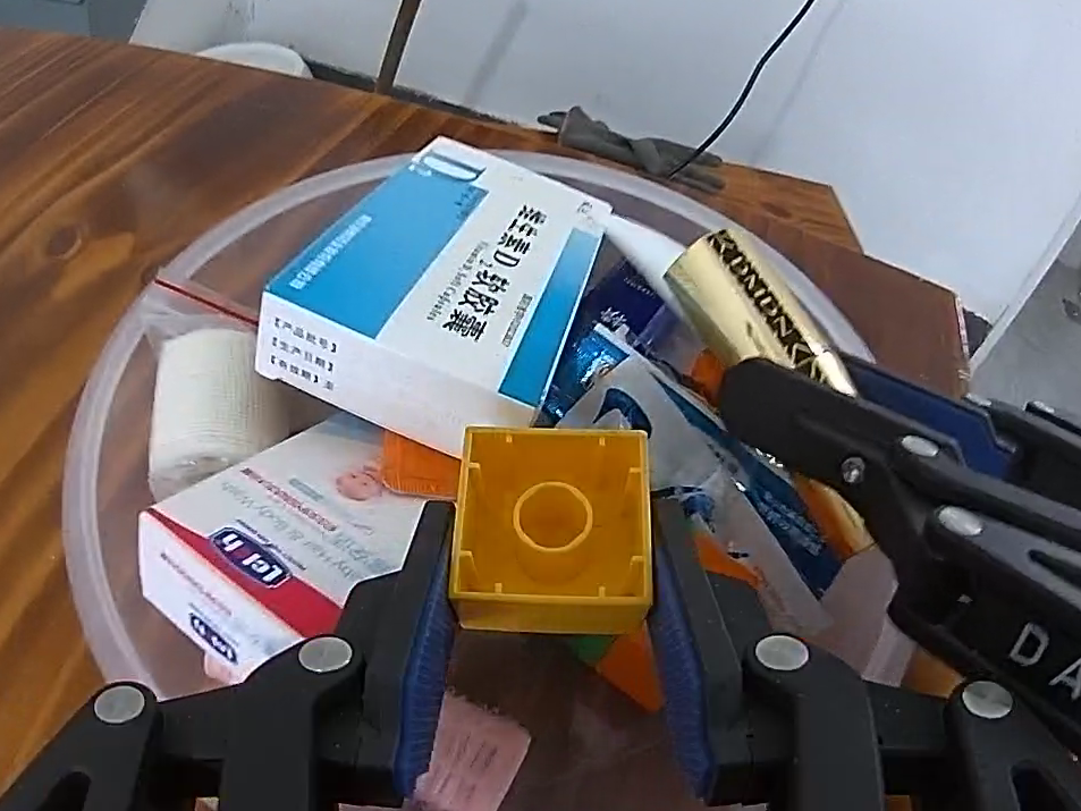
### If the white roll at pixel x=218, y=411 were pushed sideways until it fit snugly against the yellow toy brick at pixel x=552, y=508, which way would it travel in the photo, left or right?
right

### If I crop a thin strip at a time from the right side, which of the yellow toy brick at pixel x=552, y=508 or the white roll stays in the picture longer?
the white roll

